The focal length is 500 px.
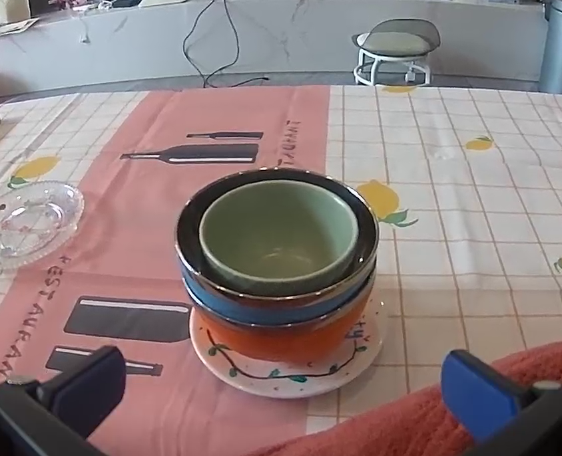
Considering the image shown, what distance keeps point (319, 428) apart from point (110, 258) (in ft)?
0.872

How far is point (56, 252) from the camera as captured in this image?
48.1 centimetres

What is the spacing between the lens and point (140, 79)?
1953 mm

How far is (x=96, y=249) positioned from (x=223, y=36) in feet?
5.070

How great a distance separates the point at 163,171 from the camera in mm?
591

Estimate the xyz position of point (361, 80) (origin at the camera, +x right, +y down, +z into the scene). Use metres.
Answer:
(0.276, -0.512, 1.660)

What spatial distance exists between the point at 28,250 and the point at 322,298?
0.354 m

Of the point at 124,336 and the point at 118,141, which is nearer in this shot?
the point at 124,336

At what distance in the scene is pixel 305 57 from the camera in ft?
6.084

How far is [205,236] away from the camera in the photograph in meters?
0.312

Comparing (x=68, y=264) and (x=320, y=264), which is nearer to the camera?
(x=320, y=264)

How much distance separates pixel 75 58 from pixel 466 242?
1928 mm

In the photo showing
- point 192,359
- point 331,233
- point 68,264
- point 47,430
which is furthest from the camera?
point 68,264

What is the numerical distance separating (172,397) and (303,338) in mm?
118

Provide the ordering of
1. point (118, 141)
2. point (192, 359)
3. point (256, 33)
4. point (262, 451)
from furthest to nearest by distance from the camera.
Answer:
1. point (256, 33)
2. point (118, 141)
3. point (192, 359)
4. point (262, 451)

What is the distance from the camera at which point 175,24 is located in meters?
1.807

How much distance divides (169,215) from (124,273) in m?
0.092

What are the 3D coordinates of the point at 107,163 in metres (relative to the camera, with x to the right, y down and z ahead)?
(-0.223, -0.083, 0.614)

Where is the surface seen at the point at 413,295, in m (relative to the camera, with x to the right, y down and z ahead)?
(0.113, 0.057, 0.414)

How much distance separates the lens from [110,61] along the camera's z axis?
6.270 feet

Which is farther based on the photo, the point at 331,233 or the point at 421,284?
the point at 421,284

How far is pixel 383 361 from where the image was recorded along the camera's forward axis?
36.2 centimetres

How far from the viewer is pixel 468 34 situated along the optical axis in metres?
1.724
